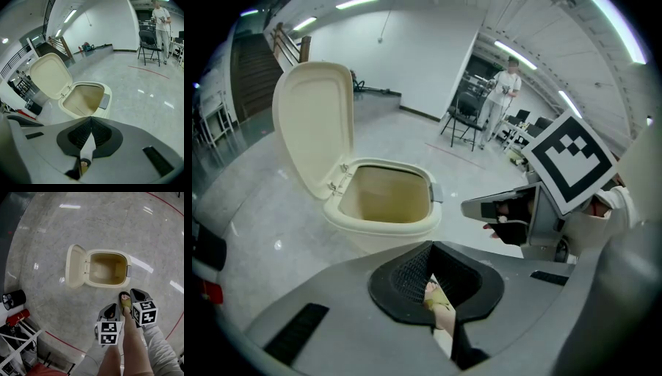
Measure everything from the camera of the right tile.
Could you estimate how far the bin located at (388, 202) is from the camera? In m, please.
0.450m.
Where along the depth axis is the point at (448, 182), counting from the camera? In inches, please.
Its depth is about 38.0in.
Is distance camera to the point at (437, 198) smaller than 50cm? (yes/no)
Yes.
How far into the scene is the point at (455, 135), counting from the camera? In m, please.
It's roughly 1.936m from the lens.
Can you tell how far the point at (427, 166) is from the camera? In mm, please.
About 1024mm from the camera.
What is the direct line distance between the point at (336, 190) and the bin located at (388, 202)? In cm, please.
Around 26.0cm.
